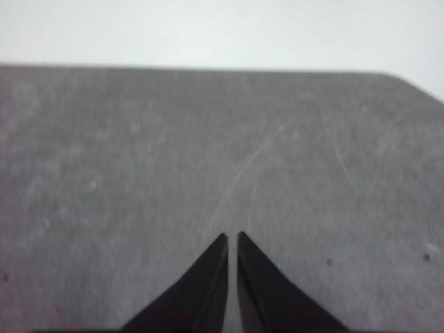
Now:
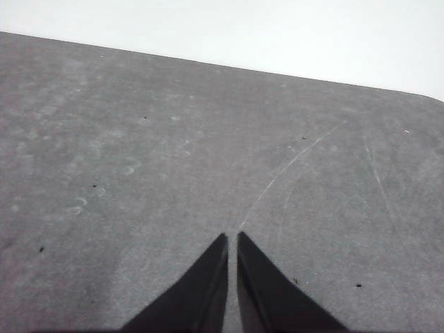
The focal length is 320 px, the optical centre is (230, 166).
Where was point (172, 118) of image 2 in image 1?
[132, 127]
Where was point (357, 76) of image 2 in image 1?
[311, 63]
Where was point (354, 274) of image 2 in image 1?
[324, 252]
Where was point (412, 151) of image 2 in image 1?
[371, 127]
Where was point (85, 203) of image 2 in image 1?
[47, 225]
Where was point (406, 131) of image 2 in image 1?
[364, 109]
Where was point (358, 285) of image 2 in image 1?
[329, 262]
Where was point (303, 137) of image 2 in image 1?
[265, 128]
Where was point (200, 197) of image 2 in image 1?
[167, 202]
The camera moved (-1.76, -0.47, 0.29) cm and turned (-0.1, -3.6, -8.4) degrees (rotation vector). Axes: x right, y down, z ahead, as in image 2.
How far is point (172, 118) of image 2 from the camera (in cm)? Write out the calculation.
Same point in image 1: (132, 127)
Lens distortion: small
Corrected for the turn = (132, 127) rotated by (0.1, 3.6, 8.4) degrees = (160, 115)
Parallax in x = 160 - 172 = -12 px
Pixels from centre = 160 - 230 = -70 px
Depth = (focal length * move right - pixels from centre * move ahead) / parallax = (320 * (-1.76) - (-70) * 0.29) / (-12) = (-563.2 - (-20.3)) / (-12) = -542.9 / (-12) = 45.2 cm
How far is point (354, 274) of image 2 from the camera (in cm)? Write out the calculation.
Same point in image 1: (324, 252)
Lens distortion: small
Corrected for the turn = (324, 252) rotated by (0.1, 3.6, 8.4) degrees = (332, 268)
Parallax in x = 332 - 354 = -22 px
Pixels from centre = 332 - 230 = 102 px
Depth = (focal length * move right - pixels from centre * move ahead) / parallax = (320 * (-1.76) - 102 * 0.29) / (-22) = (-563.2 - 29.58) / (-22) = -592.78 / (-22) = 26.9 cm
